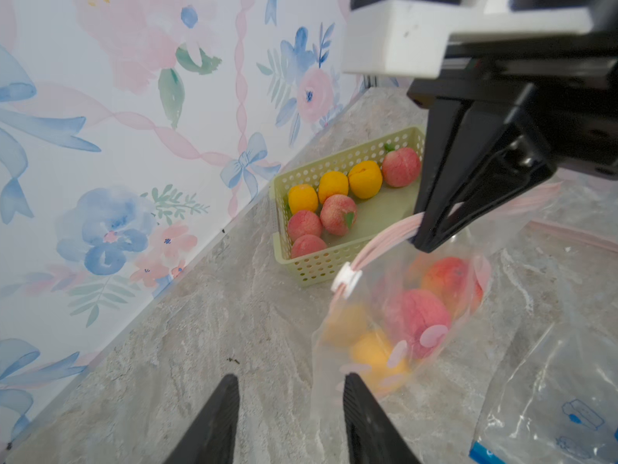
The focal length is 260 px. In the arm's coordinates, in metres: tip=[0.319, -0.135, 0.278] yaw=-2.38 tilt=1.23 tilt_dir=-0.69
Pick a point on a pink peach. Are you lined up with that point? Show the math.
Pink peach: pixel (340, 208)
Spot straight below the gripper: (371, 452)
Gap right in the picture ≈ 0.016 m (measured in the arm's xy plane; from this camera angle, the point appears left of the landing spot)
Gap up in the picture ≈ 0.297 m
Picture right, in the arm's axes = (cos(yaw), sin(yaw)) = (cos(-2.38), sin(-2.38)) = (-0.724, -0.690)
Picture up, in the arm's axes = (-sin(yaw), cos(yaw)) = (0.690, -0.724)
Move = gap right × picture right + gap up × picture up = 0.016 × (-0.724, -0.690) + 0.297 × (0.690, -0.724) = (0.193, -0.226) m
Target = tip + move = (0.319, -0.135) + (0.193, -0.226) = (0.512, -0.361) m
Distance to move = √(0.193² + (-0.226)²) = 0.297 m
Lined up (within 0.02 m)? 0.297 ≥ 0.02, so no
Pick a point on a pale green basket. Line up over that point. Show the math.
Pale green basket: pixel (389, 207)
Spot straight below the gripper: (371, 452)
Gap right in the picture ≈ 0.100 m
Gap up in the picture ≈ 0.333 m
Picture right, in the arm's axes = (cos(yaw), sin(yaw)) = (cos(-2.38), sin(-2.38)) = (-0.724, -0.690)
Picture up, in the arm's axes = (-sin(yaw), cos(yaw)) = (0.690, -0.724)
Move = gap right × picture right + gap up × picture up = 0.100 × (-0.724, -0.690) + 0.333 × (0.690, -0.724) = (0.157, -0.310) m
Target = tip + move = (0.319, -0.135) + (0.157, -0.310) = (0.476, -0.445) m
Distance to move = √(0.157² + (-0.310)²) = 0.347 m
Already lined up (within 0.02 m)? 0.347 ≥ 0.02, so no
